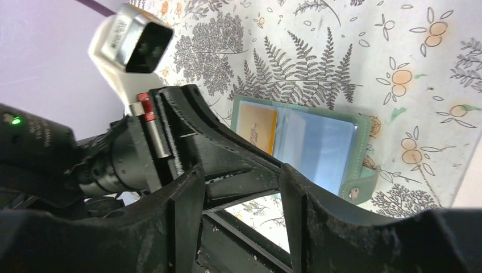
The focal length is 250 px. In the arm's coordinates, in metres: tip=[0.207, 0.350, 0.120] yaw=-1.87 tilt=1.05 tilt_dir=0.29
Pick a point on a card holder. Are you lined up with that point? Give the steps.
Card holder: pixel (318, 148)
Spot straight below the gripper: (323, 152)
Offset right in the picture ≈ -0.005 m
Offset up in the picture ≈ 0.004 m
Picture right, in the arm's axes = (cos(yaw), sin(yaw)) = (cos(-1.87), sin(-1.87)) = (-0.295, -0.956)
Picture up, in the arm's axes = (-sin(yaw), cos(yaw)) = (0.956, -0.295)
Move = offset right × picture right + offset up × picture up = -0.005 × (-0.295, -0.956) + 0.004 × (0.956, -0.295) = (0.005, 0.004) m
Goal = tip + move = (0.207, 0.350) + (0.005, 0.004) = (0.212, 0.354) m
Distance to move = √(0.005² + 0.004²) = 0.006 m
Lined up (within 0.02 m)? 0.006 < 0.02, so yes
